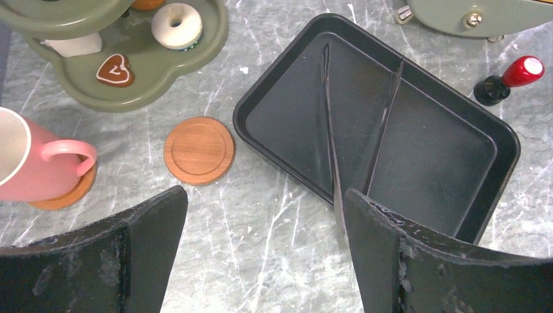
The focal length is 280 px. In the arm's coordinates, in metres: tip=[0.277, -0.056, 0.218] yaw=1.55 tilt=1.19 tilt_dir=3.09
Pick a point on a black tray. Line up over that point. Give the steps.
Black tray: at (446, 156)
Going straight down, the gripper lands at: (257, 222)
Error right in the image ≈ 0.260 m
Error up in the image ≈ 0.094 m
Image right, in the arm's axes = (cos(yaw), sin(yaw)) = (cos(1.55), sin(1.55)) = (0.021, 1.000)
Image up, in the arm's axes = (-sin(yaw), cos(yaw)) = (-1.000, 0.021)
Move = error right × image right + error up × image up = 0.260 × (0.021, 1.000) + 0.094 × (-1.000, 0.021) = (-0.089, 0.262) m
Target = tip + move = (0.277, -0.056) + (-0.089, 0.262) = (0.188, 0.206) m
Distance to move = √((-0.089)² + 0.262²) = 0.277 m
Lined up to begin with (within 0.02 m)? 0.277 ≥ 0.02, so no
